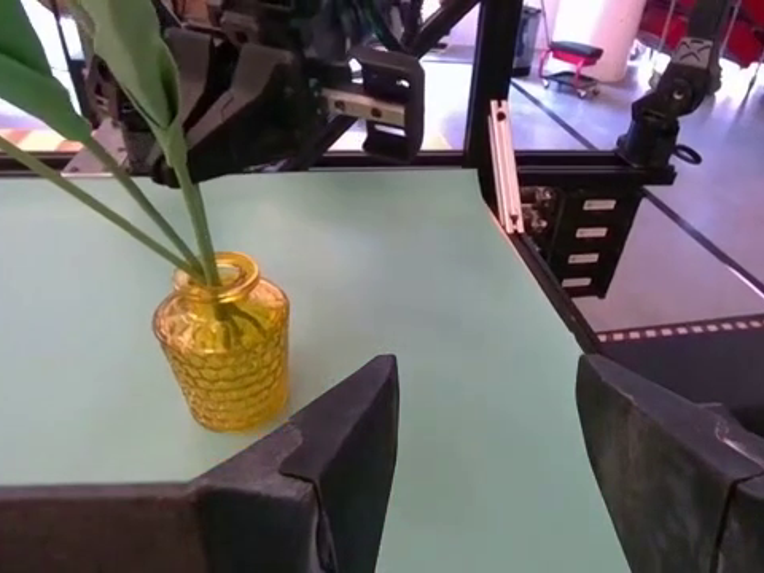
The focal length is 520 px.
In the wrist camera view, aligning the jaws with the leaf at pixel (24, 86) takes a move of one hundred thirty-seven millimetres to the left and sixty-one millimetres up.
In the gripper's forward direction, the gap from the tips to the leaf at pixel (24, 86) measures seventy millimetres.
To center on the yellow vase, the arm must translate left.
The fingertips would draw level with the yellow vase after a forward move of one hundred fifty-six millimetres.
